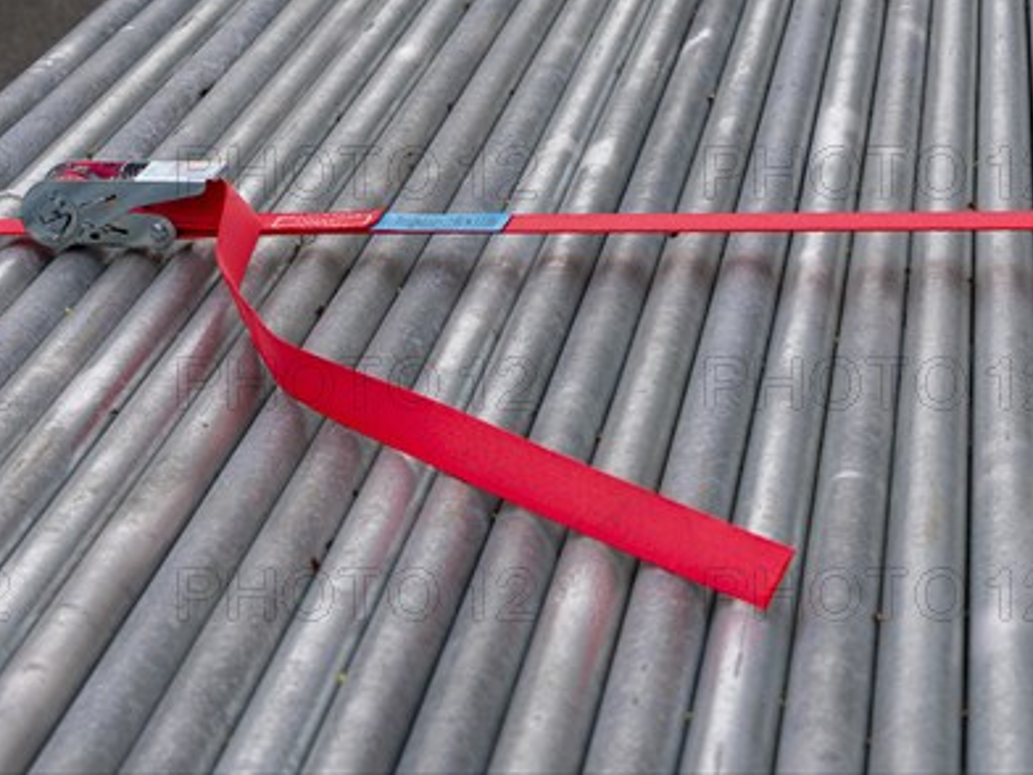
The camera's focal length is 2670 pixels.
<question>Give the depth of the metal ratchet buckle at 111,201 relative to the camera. (Unit: meters) Number only.</question>
<answer>2.01</answer>
<question>Give the depth of the loose end of red strap at 499,452 relative to the camera. (Unit: meters) Number only.</question>
<answer>1.76</answer>
<question>Give the depth of the blue label on strap at 444,222 relative to the camera. (Unit: meters) Number only.</question>
<answer>1.99</answer>
<question>From this photo, how wide is the loose end of red strap at 499,452, in meters? Number only.</question>
<answer>0.04</answer>
